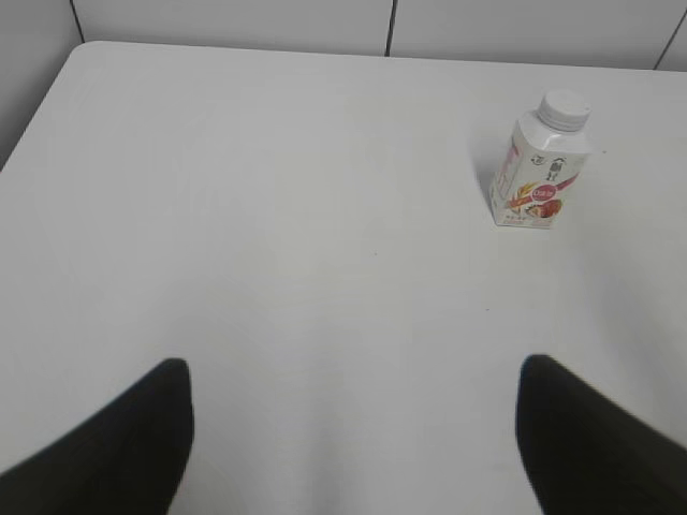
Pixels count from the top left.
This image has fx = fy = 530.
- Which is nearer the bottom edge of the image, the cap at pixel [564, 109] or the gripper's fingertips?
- the gripper's fingertips
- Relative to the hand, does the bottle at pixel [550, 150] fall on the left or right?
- right
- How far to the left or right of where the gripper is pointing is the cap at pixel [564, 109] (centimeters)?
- right: 17.4cm
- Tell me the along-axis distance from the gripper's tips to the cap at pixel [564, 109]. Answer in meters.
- 0.343m
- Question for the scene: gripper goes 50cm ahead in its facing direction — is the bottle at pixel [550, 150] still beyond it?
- no
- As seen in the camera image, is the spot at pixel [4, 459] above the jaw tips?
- no
